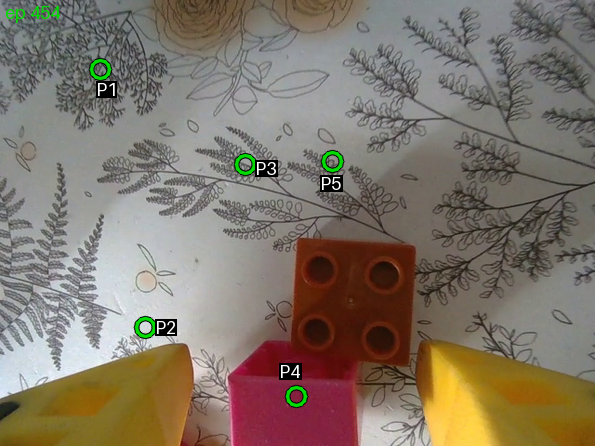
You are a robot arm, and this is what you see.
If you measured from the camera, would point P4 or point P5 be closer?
point P4

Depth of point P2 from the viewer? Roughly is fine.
130 mm

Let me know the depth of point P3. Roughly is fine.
123 mm

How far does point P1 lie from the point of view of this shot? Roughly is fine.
137 mm

